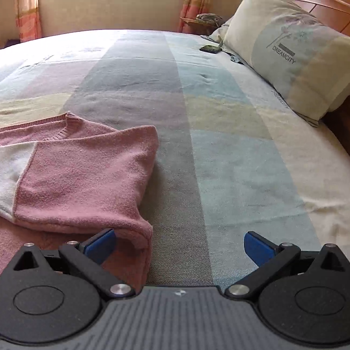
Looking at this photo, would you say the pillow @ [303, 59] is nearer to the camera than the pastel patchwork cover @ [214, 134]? Nope
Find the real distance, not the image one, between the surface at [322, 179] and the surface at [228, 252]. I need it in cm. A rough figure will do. It comes to 26 centimeters.
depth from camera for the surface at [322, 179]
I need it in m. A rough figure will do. Roughly 0.31 meters.
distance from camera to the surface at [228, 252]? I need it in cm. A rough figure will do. I'd estimate 20 centimeters.
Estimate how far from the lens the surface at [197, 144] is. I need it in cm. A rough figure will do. The surface at [197, 144] sits about 31 centimeters away.
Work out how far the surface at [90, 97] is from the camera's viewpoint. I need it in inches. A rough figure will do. 14 inches from the camera.
